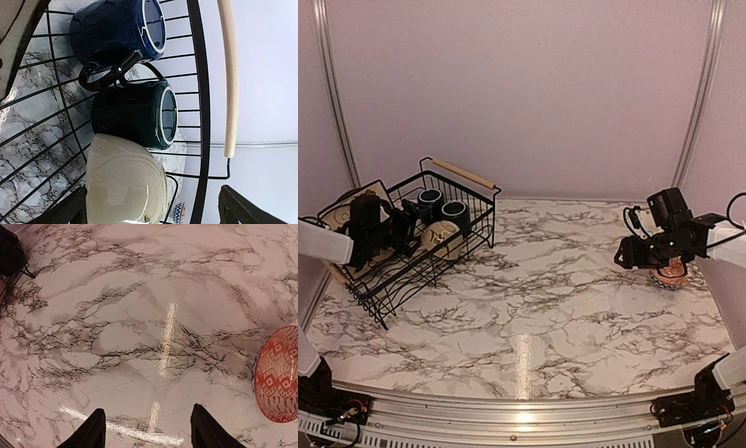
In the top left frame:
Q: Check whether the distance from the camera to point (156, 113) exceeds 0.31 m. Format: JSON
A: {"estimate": false}
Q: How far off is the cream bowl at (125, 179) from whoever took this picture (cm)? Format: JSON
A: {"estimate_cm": 11.3}
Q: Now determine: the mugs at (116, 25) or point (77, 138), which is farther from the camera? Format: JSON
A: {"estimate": "point (77, 138)"}
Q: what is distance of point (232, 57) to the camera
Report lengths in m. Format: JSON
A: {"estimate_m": 0.178}
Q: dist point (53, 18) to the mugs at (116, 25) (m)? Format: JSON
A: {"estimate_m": 0.096}
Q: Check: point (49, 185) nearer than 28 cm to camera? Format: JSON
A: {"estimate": true}
